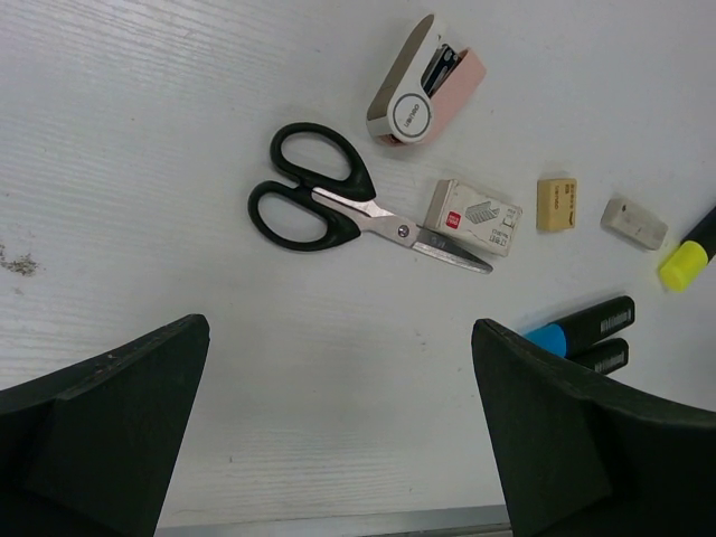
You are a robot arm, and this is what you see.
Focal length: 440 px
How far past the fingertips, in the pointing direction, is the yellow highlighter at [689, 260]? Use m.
0.137 m
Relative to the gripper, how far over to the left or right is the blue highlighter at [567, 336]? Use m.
0.151 m to the right
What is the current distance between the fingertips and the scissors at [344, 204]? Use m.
0.099 m
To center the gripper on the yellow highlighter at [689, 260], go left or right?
right
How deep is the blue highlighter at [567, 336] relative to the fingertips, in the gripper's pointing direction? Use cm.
7.5 cm
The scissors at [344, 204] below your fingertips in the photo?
no
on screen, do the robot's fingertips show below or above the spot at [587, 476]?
above
